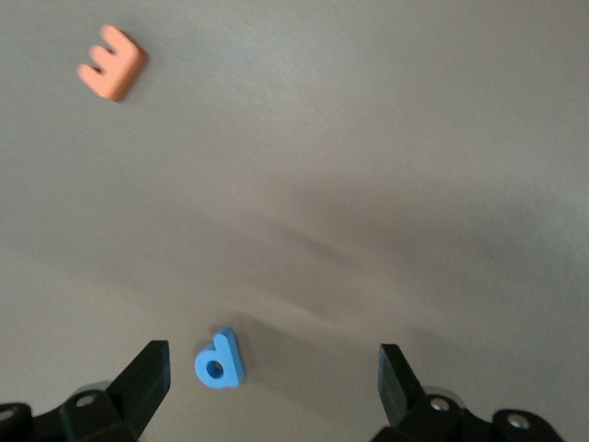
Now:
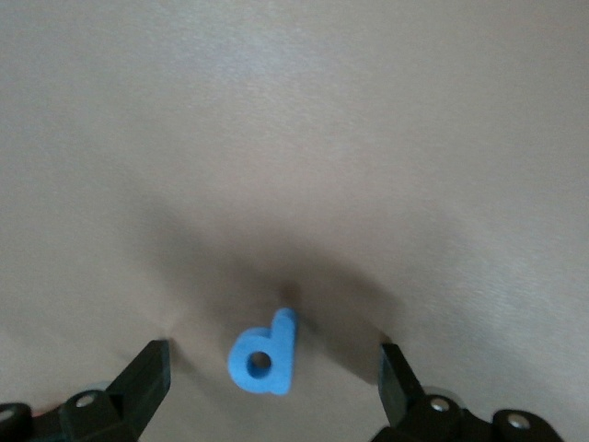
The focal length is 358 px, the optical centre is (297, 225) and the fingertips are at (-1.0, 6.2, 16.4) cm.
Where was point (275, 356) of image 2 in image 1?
[223, 363]
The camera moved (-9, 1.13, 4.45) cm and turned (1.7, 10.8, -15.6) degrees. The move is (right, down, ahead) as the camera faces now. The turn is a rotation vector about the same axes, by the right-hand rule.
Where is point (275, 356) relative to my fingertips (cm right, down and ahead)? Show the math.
Same point in image 1: (223, 363)
Lens distortion: small
Without the rotation = (223, 363) rotated by (-1.7, -10.8, 15.6) degrees = (108, 349)
Parallax in x = 108 - 275 = -167 px
Pixels from centre = 108 - 297 = -189 px
Depth = (focal length * move right - pixels from centre * move ahead) / parallax = (358 * (-9) - (-189) * 4.45) / (-167) = (-3222 - (-841.05)) / (-167) = -2380.95 / (-167) = 14.3 cm
Right of the camera = (x - centre x) * depth / focal length = (275 - 297) * 14.3 / 358 = -0.9 cm
Down from the camera = (y - centre y) * depth / focal length = (356 - 225) * 14.3 / 358 = 5.2 cm
From the fingertips = (right, down, depth) - fingertips = (-0.9, 5.2, 14.3) - (-1.0, 6.2, 16.4) = (0.1, -1.0, -2.1) cm
Between the fingers? maybe
